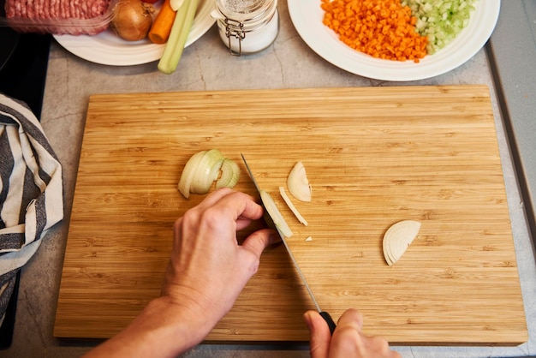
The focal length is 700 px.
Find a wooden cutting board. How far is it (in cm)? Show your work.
Pixel: (342, 216)
Opposite edges: (74, 199), (509, 223)
Apparent size = sqrt((509 - 74)^2 + (223 - 199)^2) = 436 px
Actual size ≈ 49.4 cm
Distance from the camera = focal length * actual size / apparent size = 700 * 49.4 / 436 = 79.3 cm
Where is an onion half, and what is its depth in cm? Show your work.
Pixel: (207, 173)
Opposite edges: (179, 181), (236, 164)
Apparent size = sqrt((236 - 179)^2 + (181 - 164)^2) = 59 px
Actual size ≈ 6.7 cm
Distance from the camera = focal length * actual size / apparent size = 700 * 6.7 / 59 = 79.5 cm
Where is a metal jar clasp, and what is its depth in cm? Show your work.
Pixel: (235, 34)
Opposite edges: (231, 19), (237, 55)
Apparent size = sqrt((237 - 231)^2 + (55 - 19)^2) = 36 px
Actual size ≈ 4.3 cm
Distance from the camera = focal length * actual size / apparent size = 700 * 4.3 / 36 = 83.6 cm
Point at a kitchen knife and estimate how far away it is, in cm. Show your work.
Pixel: (291, 256)
Opposite edges: (241, 155), (332, 333)
Apparent size = sqrt((332 - 241)^2 + (333 - 155)^2) = 200 px
Actual size ≈ 20.7 cm
Distance from the camera = focal length * actual size / apparent size = 700 * 20.7 / 200 = 72.5 cm
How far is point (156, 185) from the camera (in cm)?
81.0
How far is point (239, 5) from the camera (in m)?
0.815
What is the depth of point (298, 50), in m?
0.893
